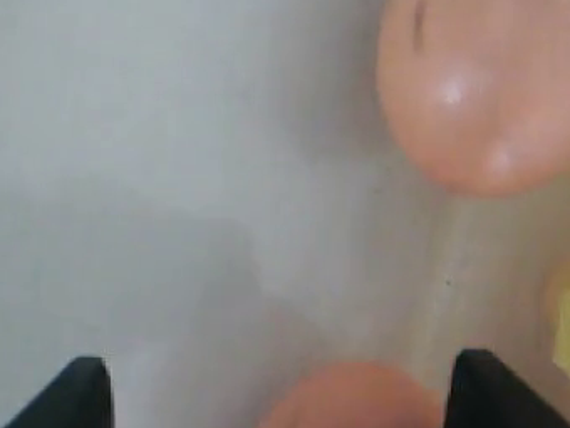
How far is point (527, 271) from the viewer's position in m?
0.17

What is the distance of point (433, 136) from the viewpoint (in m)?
0.13

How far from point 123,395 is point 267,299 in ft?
0.11

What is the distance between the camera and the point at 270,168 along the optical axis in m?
0.16

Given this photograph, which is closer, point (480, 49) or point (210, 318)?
point (480, 49)

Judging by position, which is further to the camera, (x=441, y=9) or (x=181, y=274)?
(x=181, y=274)

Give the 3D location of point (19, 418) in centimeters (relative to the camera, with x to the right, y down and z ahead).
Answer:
(-3.1, 2.4, 9.8)

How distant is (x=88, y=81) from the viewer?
0.462ft

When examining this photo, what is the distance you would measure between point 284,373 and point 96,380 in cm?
6.4

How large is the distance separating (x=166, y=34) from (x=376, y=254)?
2.46 inches

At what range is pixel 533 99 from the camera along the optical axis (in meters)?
0.13

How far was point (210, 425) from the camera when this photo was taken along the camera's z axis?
16.1cm

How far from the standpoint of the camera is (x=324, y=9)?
0.518ft

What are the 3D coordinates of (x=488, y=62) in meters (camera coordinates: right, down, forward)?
(0.031, -0.023, 0.125)

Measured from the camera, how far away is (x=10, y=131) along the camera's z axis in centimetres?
13.6

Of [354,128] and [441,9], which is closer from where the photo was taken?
[441,9]

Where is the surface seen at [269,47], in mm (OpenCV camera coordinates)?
(-3, -31, 154)

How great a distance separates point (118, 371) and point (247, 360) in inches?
1.00

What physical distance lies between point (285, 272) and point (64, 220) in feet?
0.15

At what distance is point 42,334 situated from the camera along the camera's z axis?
0.14 metres
